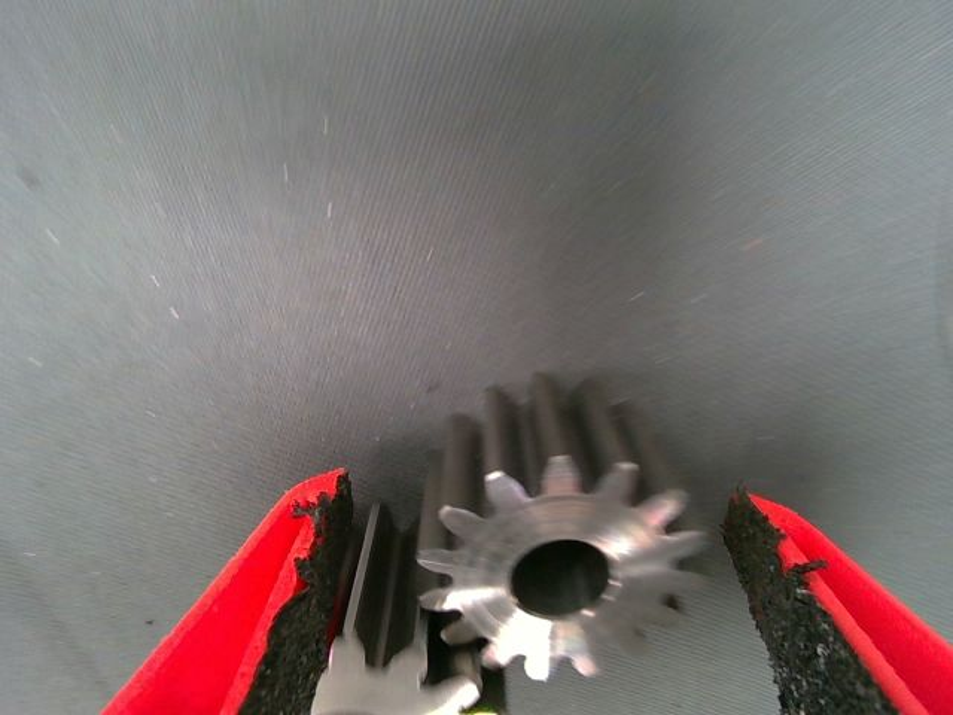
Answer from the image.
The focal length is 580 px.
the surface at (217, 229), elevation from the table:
0 centimetres
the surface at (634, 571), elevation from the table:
3 centimetres
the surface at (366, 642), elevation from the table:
3 centimetres
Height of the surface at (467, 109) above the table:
0 centimetres
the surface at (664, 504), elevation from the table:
3 centimetres
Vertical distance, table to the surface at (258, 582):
3 centimetres
